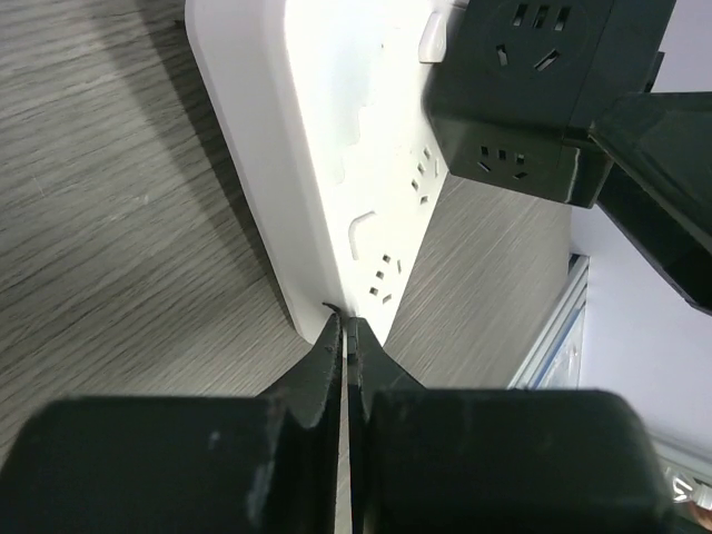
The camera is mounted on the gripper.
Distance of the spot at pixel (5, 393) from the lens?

About 108 mm.

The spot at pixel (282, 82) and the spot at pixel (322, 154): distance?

About 21 mm.

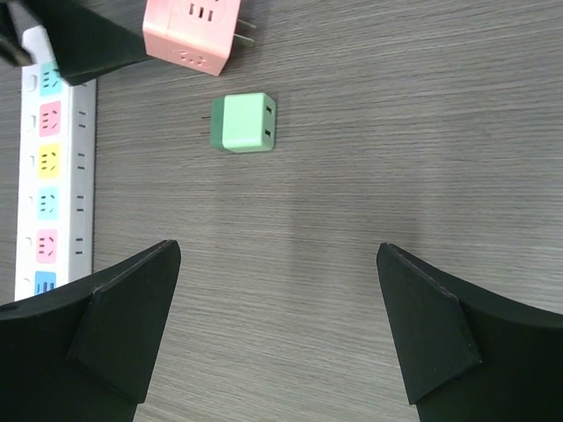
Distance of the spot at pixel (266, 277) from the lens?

About 269 mm.

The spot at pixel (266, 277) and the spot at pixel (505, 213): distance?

About 168 mm.

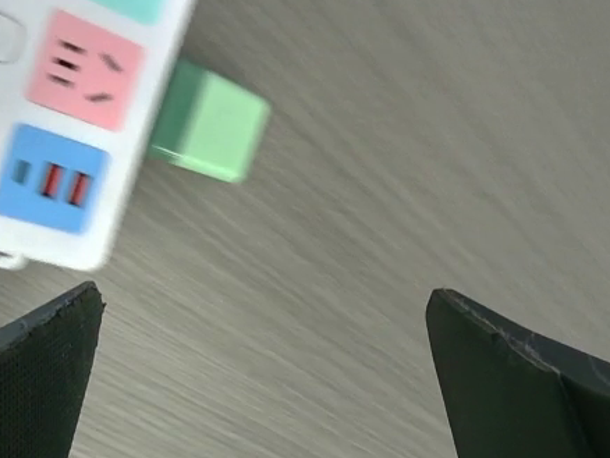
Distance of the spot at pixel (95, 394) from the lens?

About 254 mm.

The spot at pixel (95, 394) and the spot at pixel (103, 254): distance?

About 82 mm.

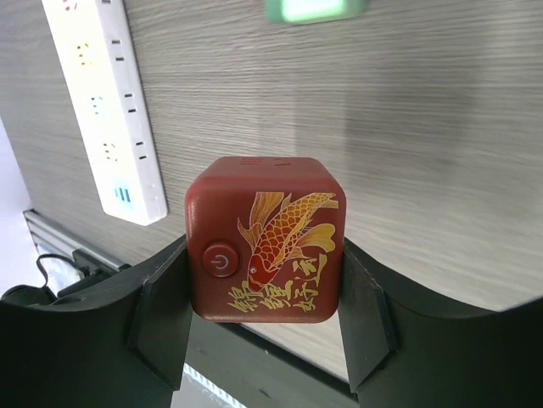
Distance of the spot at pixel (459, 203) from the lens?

About 171 mm.

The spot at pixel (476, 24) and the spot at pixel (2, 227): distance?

About 793 mm.

